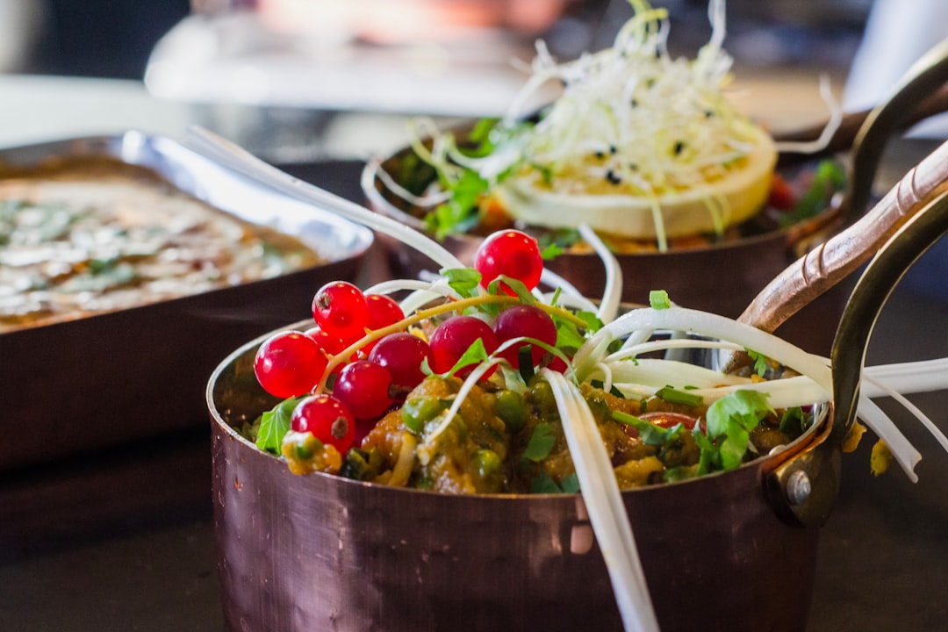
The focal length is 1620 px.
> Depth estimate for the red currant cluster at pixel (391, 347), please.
around 0.228 m
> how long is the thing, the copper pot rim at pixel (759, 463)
around 0.083 m
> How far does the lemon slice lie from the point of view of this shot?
around 0.365 m
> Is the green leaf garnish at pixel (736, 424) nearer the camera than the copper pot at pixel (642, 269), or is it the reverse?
the green leaf garnish
